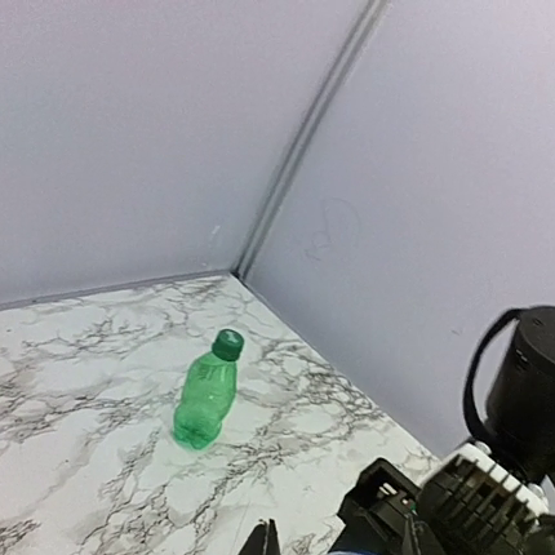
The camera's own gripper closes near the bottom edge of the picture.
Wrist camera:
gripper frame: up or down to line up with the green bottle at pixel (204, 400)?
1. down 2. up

1

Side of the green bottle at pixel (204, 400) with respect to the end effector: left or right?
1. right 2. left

2

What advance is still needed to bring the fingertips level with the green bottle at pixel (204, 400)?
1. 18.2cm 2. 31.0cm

2

